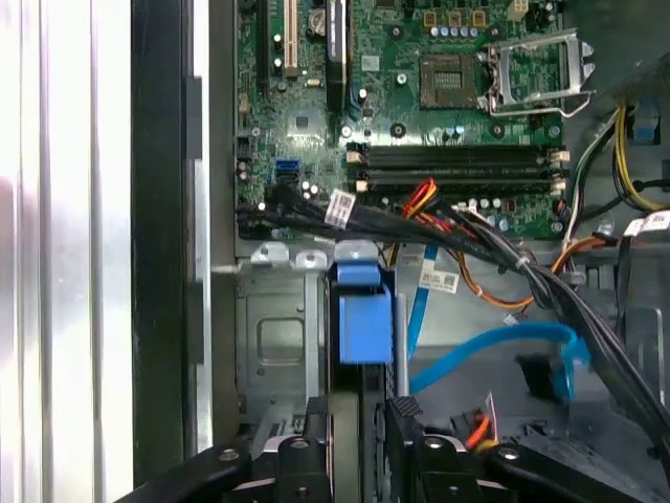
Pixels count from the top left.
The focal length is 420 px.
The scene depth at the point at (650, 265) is 22.5 cm.
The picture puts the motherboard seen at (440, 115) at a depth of 31.1 cm.
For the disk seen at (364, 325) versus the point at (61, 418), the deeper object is the point at (61, 418).
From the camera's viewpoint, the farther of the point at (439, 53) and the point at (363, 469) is the point at (439, 53).
